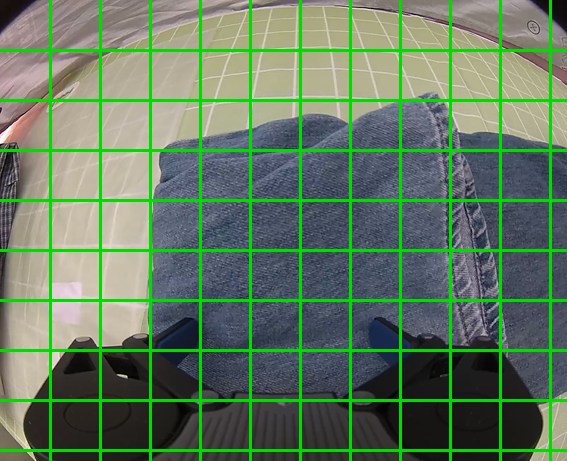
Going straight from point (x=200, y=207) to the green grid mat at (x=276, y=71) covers 18 cm.
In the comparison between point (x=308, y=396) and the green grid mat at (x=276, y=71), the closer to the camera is point (x=308, y=396).
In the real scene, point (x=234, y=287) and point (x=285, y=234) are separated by 4 cm, point to point.
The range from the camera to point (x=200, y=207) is 14 cm.
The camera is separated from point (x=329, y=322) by 13 cm.
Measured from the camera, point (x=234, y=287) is 13 cm away.
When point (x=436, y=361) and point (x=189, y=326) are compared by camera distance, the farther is point (x=189, y=326).
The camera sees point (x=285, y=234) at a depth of 13 cm.
